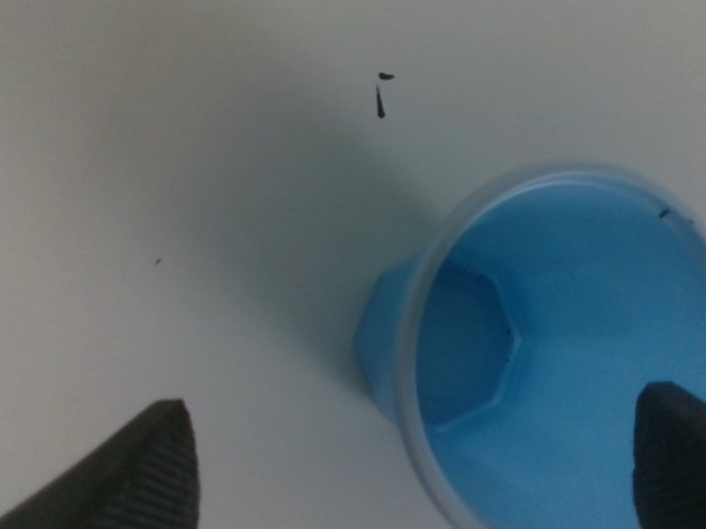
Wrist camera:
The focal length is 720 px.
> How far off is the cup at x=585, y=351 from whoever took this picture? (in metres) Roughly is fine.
0.18 m from the camera.
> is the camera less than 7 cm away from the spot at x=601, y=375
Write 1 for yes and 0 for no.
0
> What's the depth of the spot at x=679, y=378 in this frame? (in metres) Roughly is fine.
0.15 m or so.
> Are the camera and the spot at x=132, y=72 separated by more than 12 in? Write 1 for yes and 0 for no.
0
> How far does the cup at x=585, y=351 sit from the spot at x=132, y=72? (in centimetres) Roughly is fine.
roughly 13 cm
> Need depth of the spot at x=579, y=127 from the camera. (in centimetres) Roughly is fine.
Somewhere near 22 cm.
